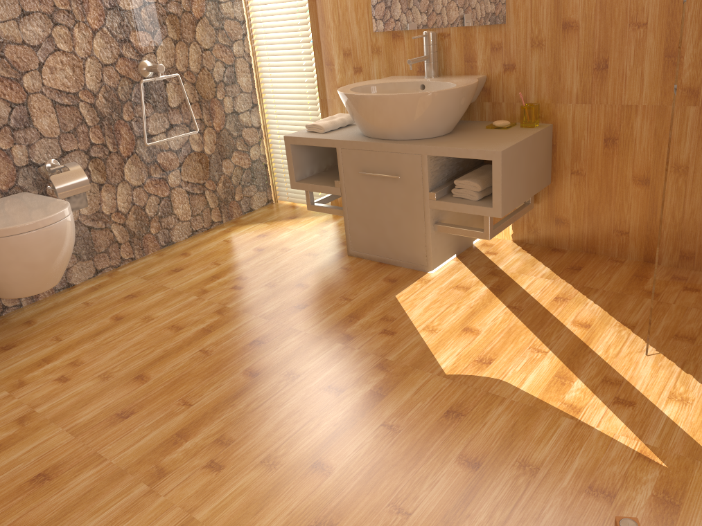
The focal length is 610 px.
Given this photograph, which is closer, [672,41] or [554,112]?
[672,41]

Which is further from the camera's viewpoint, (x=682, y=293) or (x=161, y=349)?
(x=161, y=349)

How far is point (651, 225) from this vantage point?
2.54 meters

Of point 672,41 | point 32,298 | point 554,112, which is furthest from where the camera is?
point 32,298

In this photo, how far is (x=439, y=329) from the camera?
2.26m

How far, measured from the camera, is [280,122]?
12.0ft

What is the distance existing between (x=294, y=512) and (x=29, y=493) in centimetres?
75

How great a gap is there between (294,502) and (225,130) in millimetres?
2448

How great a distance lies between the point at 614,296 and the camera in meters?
2.36

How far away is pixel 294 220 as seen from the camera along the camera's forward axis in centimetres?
357

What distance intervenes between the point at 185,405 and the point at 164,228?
60.5 inches

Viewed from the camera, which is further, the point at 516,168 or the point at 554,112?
the point at 554,112

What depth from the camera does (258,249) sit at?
3193mm

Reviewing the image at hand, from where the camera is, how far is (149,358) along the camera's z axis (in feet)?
7.43

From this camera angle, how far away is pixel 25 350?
2.42 meters

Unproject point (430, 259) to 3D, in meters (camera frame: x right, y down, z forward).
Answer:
(0.35, -0.01, 2.69)

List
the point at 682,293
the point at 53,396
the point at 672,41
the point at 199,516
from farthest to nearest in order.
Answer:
the point at 672,41 → the point at 53,396 → the point at 682,293 → the point at 199,516

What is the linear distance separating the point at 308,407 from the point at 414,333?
0.54m

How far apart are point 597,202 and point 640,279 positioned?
1.27 feet

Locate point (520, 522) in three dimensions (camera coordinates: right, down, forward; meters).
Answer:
(0.39, 0.60, 1.41)

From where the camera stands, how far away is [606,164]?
256 cm

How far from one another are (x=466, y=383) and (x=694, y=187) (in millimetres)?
871

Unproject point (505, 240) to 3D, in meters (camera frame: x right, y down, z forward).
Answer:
(0.75, -0.11, 2.98)
